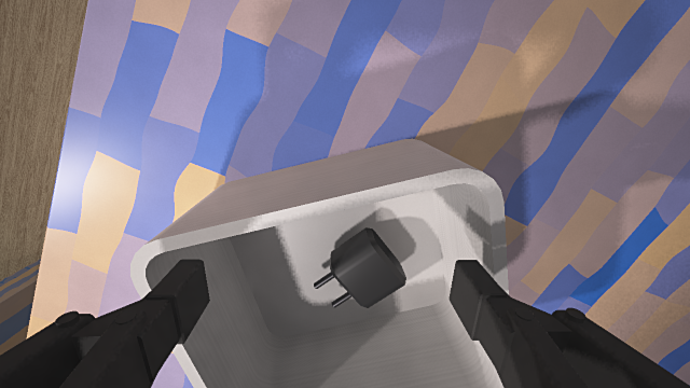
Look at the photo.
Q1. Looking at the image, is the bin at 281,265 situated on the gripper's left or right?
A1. left

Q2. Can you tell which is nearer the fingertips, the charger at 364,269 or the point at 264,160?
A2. the charger at 364,269

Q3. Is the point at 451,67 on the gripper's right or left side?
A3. right

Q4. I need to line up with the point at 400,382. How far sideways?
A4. right by 0.037 m

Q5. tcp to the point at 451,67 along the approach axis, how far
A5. approx. 0.077 m

